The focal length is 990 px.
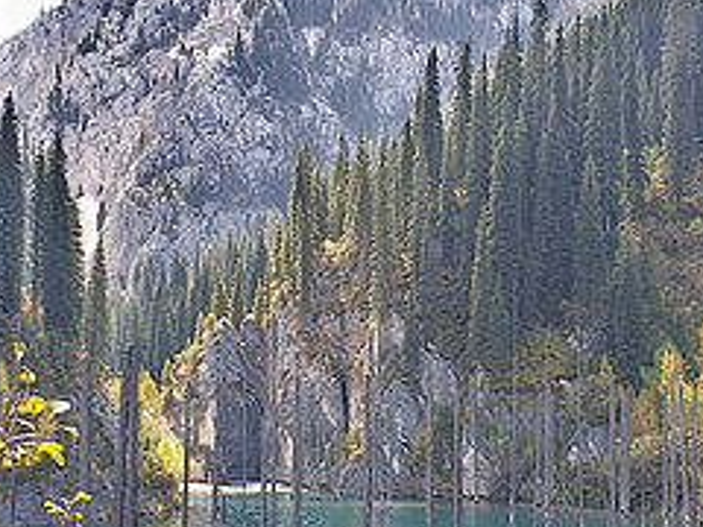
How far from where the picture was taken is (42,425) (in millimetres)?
4826

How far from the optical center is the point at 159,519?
251 ft

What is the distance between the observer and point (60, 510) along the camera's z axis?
15.7ft

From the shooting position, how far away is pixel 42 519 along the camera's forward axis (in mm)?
71395

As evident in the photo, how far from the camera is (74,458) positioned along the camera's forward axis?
73.8 m

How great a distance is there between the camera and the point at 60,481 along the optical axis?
71799 mm
